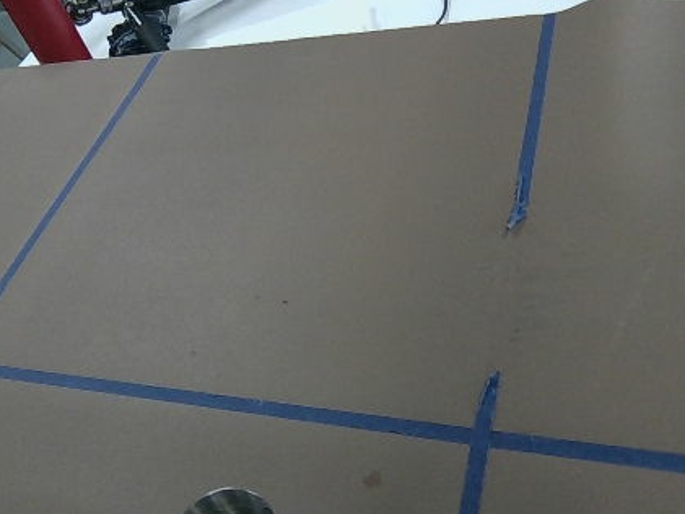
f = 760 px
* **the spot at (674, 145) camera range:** 520 mm
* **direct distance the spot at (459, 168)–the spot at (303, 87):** 195 mm
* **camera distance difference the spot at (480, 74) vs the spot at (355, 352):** 154 mm
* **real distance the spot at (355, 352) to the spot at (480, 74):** 279 mm
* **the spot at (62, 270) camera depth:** 599 mm
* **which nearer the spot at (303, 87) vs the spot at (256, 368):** the spot at (256, 368)
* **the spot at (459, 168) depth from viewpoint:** 559 mm
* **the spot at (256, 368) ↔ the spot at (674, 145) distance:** 312 mm
